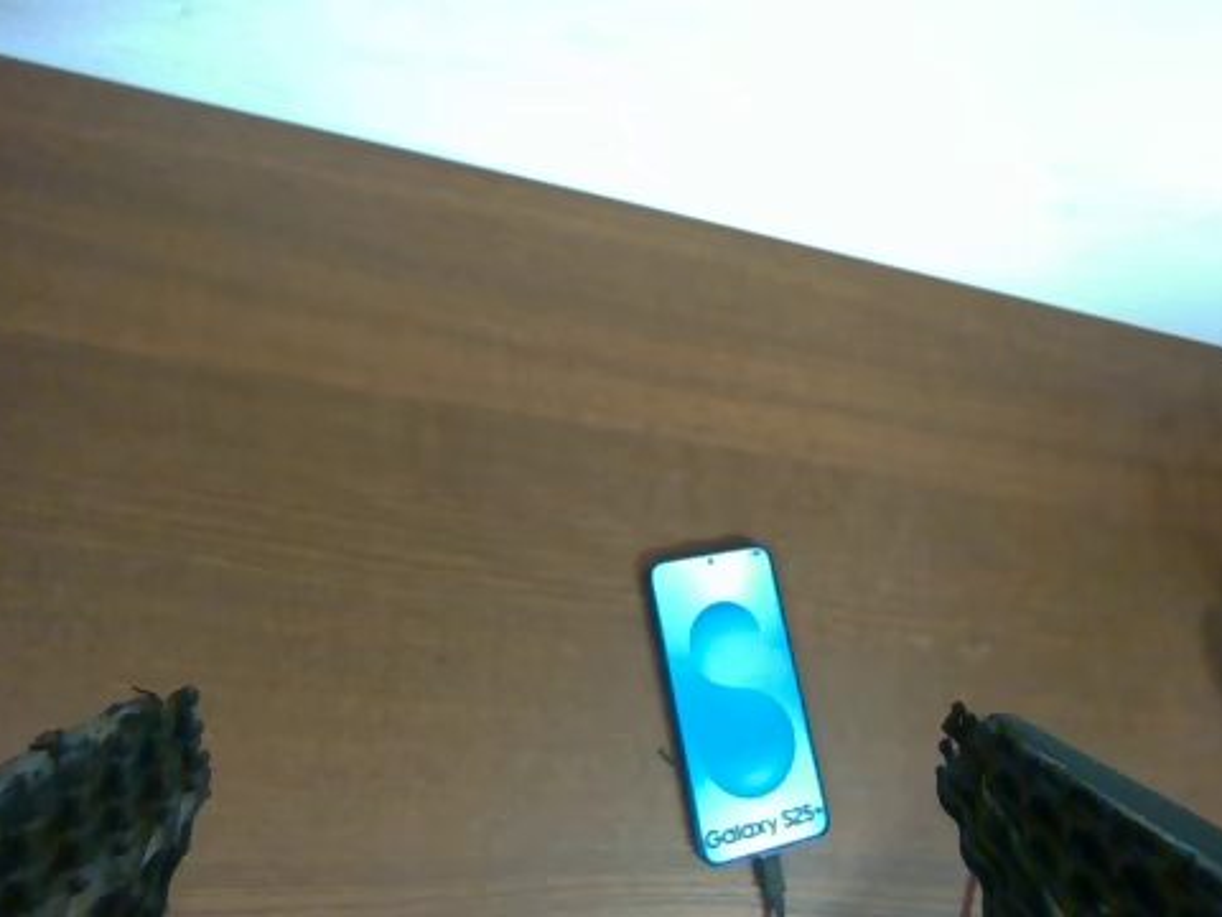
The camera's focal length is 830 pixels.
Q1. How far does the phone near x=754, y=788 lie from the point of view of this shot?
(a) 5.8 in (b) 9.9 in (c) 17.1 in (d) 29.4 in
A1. c

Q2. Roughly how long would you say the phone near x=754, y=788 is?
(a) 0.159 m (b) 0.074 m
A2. a

